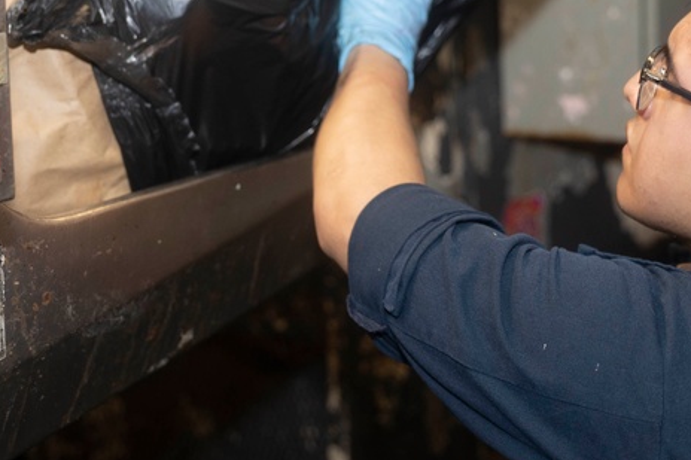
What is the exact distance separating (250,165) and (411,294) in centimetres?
32

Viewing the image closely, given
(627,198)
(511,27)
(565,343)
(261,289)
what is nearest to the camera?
(565,343)

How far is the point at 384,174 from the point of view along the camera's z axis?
1009 mm

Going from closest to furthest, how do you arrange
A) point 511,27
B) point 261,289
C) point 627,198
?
point 627,198
point 261,289
point 511,27

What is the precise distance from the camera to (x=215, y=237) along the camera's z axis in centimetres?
116

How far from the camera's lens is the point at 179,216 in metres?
1.11

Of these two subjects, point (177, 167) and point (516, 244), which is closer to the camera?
point (516, 244)

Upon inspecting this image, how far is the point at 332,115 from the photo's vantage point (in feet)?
3.61

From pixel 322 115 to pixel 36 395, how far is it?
441mm

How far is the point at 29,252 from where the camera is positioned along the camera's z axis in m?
0.94

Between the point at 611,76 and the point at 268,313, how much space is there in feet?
1.98

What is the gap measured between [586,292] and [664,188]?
0.17 meters

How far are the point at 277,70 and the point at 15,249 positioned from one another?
355mm

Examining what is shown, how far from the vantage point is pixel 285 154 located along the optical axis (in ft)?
4.09

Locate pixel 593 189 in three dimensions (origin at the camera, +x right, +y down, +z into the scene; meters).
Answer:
(0.41, -0.07, 2.09)

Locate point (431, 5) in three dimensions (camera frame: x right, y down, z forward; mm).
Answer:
(91, -239, 1332)

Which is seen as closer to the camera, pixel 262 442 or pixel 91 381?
pixel 91 381

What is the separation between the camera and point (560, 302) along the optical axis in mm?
907

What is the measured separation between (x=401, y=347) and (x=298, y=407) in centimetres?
93

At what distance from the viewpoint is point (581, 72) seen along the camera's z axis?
1836mm

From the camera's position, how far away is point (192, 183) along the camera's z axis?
1119 millimetres

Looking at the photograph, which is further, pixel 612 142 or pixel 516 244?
pixel 612 142

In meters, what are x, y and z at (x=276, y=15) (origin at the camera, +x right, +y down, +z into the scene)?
(-0.06, -0.20, 1.15)
